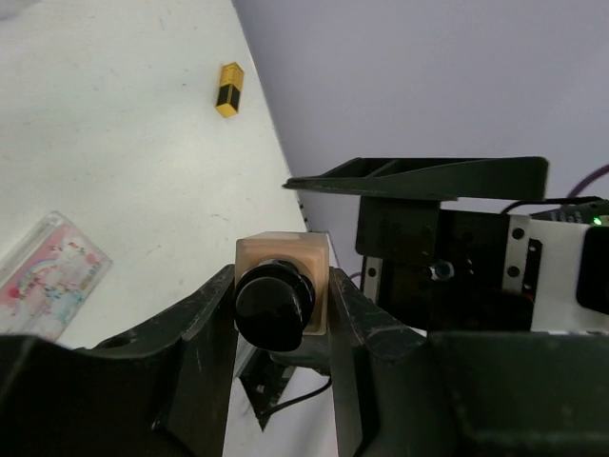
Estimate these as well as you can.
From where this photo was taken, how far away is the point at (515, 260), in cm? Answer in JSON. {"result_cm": 19.2}
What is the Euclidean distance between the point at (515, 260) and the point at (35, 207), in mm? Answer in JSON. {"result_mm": 326}
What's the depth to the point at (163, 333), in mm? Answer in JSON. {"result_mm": 81}
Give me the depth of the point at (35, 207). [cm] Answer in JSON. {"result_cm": 28.1}
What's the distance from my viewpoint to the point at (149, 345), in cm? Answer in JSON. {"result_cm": 7.2}
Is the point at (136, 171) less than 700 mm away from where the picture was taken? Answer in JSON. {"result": true}
